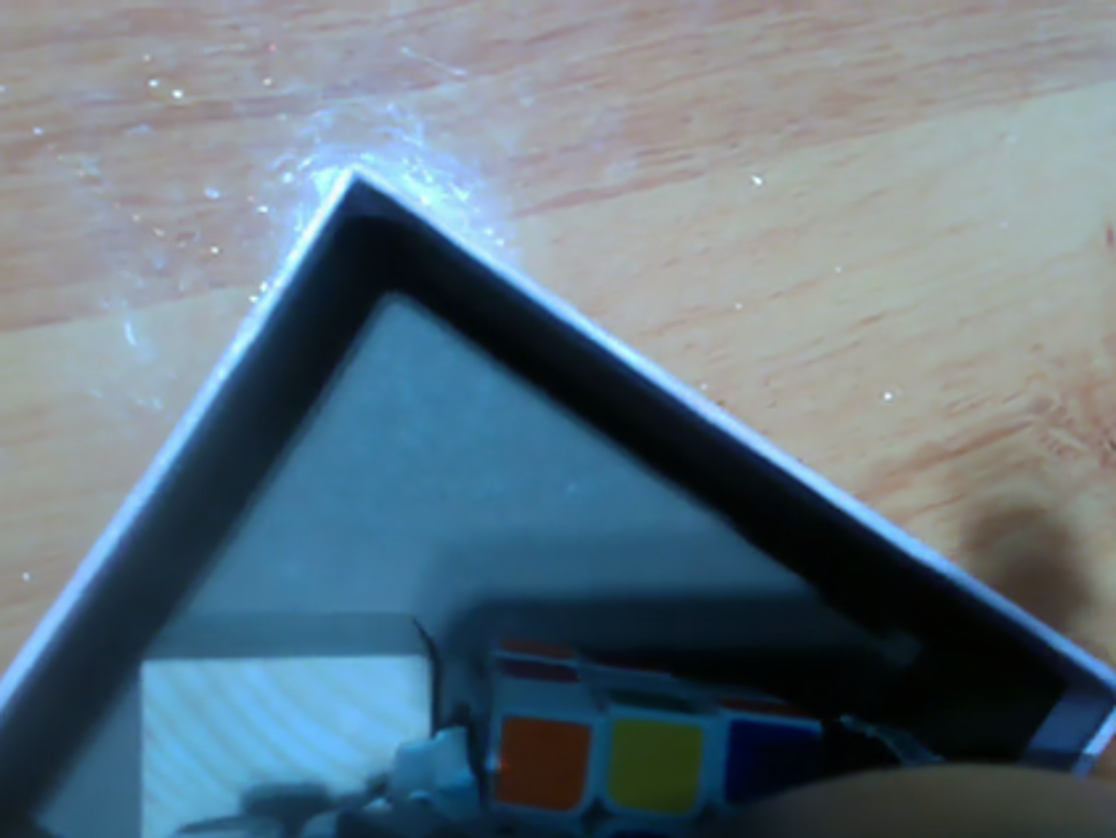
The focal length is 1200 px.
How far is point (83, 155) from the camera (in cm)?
25.4
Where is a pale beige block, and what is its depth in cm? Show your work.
Location: (282, 743)
Opposite edges: (140, 761), (394, 751)
Apparent size = √((394 - 140)² + (761 - 751)²) = 254 px
Physical size ≈ 4.3 cm
Distance = focal length · physical size / apparent size = 1200 · 4.3 / 254 = 20.3 cm
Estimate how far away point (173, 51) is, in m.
0.254
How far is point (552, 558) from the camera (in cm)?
25.6
